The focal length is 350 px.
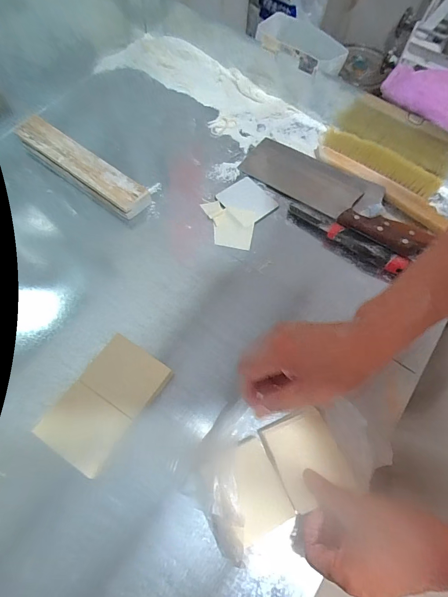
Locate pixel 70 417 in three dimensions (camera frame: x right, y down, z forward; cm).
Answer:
(-18.4, 14.3, 41.5)

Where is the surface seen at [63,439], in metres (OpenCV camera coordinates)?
(-0.189, 0.166, 0.407)

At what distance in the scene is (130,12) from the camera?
72.4cm

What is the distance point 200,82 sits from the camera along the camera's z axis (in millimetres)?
716

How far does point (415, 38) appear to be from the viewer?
3.953 feet

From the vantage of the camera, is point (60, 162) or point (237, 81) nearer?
point (60, 162)

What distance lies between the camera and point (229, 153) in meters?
0.643

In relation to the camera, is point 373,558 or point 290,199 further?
point 290,199

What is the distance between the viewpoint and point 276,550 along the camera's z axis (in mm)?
385

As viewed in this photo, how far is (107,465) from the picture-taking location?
0.406m

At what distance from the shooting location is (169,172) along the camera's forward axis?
0.608 metres

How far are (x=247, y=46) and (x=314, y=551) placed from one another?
81.8cm

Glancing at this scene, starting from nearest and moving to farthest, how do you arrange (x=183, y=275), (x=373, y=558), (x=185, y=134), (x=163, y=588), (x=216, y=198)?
(x=373, y=558), (x=163, y=588), (x=183, y=275), (x=216, y=198), (x=185, y=134)

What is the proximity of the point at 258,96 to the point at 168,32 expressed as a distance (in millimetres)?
270

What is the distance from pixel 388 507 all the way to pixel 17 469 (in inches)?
15.93

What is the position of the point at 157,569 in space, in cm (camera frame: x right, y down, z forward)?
(-7.3, 29.4, 37.6)

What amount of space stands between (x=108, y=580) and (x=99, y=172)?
1.799 ft

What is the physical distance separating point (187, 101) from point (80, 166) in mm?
278

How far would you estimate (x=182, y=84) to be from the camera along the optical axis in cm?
71.0

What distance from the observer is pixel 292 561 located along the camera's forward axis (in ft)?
1.260

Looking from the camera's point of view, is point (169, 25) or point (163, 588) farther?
point (169, 25)

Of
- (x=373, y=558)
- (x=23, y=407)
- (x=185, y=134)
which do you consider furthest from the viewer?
(x=185, y=134)

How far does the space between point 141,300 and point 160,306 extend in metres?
0.030
